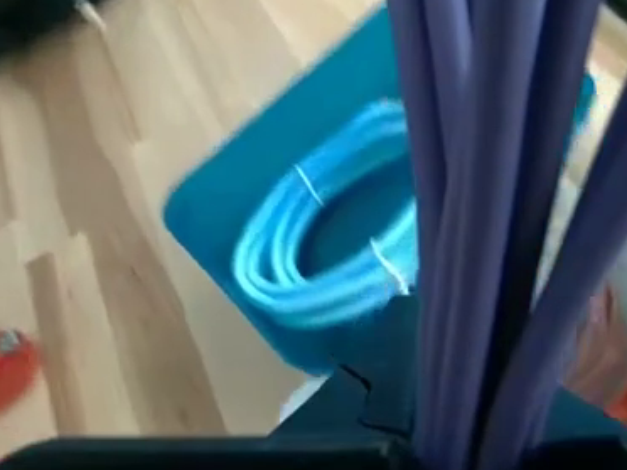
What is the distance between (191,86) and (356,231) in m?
0.183

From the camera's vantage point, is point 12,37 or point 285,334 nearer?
point 285,334

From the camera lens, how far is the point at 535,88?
0.168 feet

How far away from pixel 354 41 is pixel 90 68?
0.250 metres

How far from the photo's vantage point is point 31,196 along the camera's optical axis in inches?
15.57

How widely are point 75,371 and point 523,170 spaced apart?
319 mm

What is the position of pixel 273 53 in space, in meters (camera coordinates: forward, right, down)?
(0.389, -0.027, -0.129)

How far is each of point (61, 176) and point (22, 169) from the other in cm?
3.7

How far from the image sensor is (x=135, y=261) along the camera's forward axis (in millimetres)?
343

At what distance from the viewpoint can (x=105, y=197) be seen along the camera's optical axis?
0.374m

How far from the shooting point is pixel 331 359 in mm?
223

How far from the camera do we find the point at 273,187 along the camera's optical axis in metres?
0.292

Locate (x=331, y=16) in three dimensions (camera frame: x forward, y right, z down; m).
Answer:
(0.389, 0.014, -0.157)

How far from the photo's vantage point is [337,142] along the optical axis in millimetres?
298

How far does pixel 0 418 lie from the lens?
1.057 feet

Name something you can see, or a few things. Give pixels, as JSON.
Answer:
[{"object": "coiled light-blue cable", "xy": [327, 229]}]

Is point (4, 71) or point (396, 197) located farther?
point (4, 71)

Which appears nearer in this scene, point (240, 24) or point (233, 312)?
point (233, 312)
